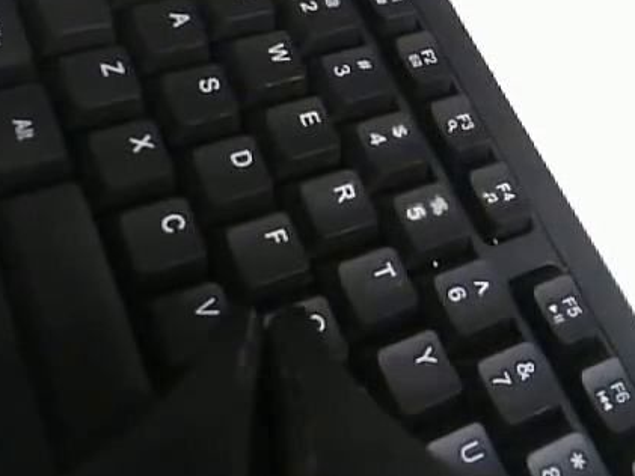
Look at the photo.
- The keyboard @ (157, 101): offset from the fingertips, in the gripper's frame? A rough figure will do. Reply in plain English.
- The TCP reaches the keyboard @ (157, 101) after a tool-frame translation of 22 mm to the left, 35 mm up and 58 mm forward.
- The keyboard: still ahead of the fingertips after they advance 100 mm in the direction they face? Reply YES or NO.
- NO
